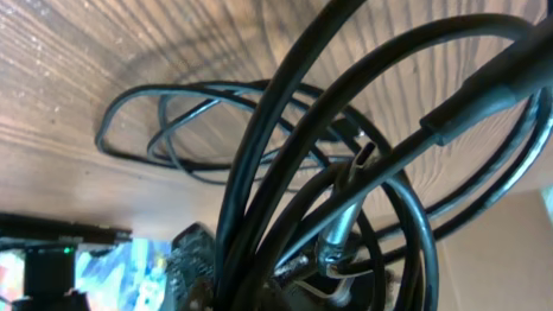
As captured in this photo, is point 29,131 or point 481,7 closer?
point 481,7

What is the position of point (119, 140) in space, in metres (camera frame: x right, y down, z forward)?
(-0.112, -0.011, 0.266)

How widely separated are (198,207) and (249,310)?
449mm

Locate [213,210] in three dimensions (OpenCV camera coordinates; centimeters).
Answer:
(-9.2, 8.0, 55.2)

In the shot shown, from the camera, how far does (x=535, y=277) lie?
811mm

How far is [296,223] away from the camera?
0.293 ft

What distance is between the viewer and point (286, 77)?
0.276ft

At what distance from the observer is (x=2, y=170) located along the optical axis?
0.284m

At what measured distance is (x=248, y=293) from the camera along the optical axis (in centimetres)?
8.5

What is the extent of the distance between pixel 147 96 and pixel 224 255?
0.152m

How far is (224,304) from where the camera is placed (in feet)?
0.277

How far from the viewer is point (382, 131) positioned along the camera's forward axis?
12.90 inches

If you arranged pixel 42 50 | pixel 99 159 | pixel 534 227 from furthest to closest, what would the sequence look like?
pixel 534 227 > pixel 99 159 > pixel 42 50

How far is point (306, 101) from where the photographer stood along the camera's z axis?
0.241 metres

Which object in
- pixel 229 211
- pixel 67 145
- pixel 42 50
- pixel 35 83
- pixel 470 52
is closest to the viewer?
pixel 229 211

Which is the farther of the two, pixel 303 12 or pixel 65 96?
pixel 65 96

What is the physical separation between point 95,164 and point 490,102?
29.8cm

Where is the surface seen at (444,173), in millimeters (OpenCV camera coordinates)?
(228, 25, 546)

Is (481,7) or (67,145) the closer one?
(481,7)

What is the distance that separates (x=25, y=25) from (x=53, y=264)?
40.8 centimetres

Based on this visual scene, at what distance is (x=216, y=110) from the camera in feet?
0.801

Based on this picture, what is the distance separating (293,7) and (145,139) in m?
0.157

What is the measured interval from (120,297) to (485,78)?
122.5 cm
